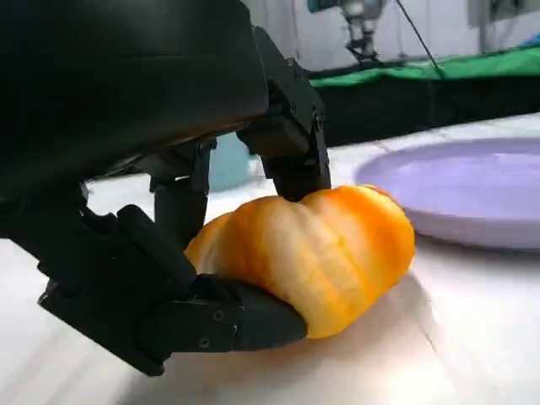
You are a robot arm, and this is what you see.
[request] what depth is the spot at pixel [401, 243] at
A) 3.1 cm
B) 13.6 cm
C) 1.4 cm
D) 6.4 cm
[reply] B
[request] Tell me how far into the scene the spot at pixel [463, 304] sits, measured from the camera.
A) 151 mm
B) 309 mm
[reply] A
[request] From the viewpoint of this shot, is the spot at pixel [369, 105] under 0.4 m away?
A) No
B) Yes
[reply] A
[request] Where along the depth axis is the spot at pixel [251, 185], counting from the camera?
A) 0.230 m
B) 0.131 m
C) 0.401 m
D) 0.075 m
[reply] C
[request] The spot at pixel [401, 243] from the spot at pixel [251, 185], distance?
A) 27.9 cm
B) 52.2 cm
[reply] A
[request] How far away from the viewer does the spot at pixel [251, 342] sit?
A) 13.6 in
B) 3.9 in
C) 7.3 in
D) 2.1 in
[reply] B
